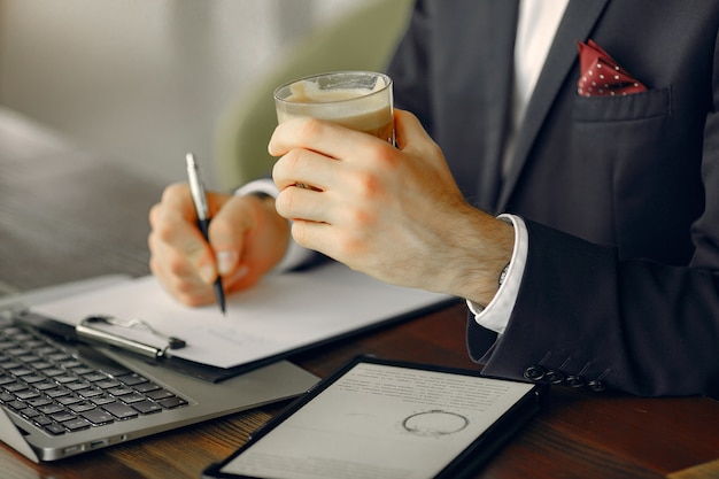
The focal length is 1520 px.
Prompt: How far does the camera sit from the glass of coffee seen at (341, 101)?
Response: 97.1 centimeters.

Prompt: Find the distance between the red polka dot pocket square seen at (603, 74) and the camera.
Response: 116.2 centimeters.

Prompt: Which of the black pen seen at (202, 216) and the white shirt cuff seen at (509, 284) is at the greater distance from the camera?
Response: The black pen.

Prompt: How far apart are the clipboard seen at (245, 321) and the black pen seen at (202, 216) in real space, point to point?
Response: 10.8 centimeters.

Prompt: In this photo, does point (534, 301) lie less than 60 centimeters from the point the shot was taken from? (Y/N)
Response: N.

Prompt: Depth estimate for the clipboard metal clip seen at (123, 341), please.
Response: 109.1 centimeters.

Prompt: What depth would a depth sensor at the camera report for the clipboard seen at (245, 321)?
Response: 113.9 centimeters.

